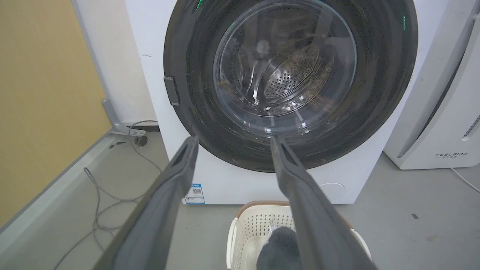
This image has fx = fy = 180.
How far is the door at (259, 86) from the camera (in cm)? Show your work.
Actual size ≈ 48.1 cm
Edge pixels: (165, 86), (406, 86)
Size in pixels = 406 - 165 = 241 px
Depth = focal length * actual size / size in pixels = 180 * 48.1 / 241 = 35.9 cm
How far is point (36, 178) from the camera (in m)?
0.656
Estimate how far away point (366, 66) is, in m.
0.354
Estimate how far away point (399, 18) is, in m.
0.291
